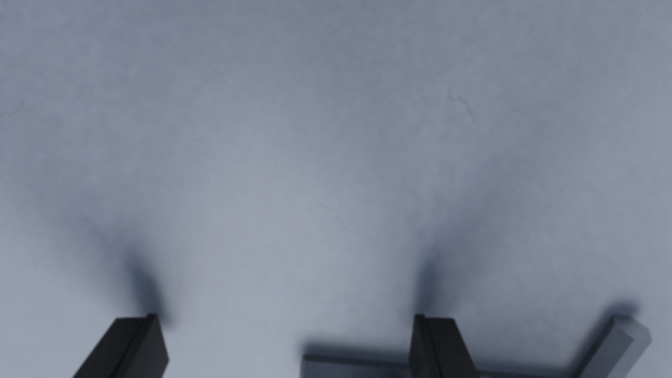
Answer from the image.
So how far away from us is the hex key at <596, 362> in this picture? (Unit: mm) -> 105
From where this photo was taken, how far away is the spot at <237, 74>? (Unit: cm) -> 7.3
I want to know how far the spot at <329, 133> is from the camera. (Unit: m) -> 0.079
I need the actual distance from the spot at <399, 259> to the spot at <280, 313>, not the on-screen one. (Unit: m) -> 0.032
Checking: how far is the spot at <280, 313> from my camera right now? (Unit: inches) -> 4.0
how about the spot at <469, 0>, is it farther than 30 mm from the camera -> Yes.
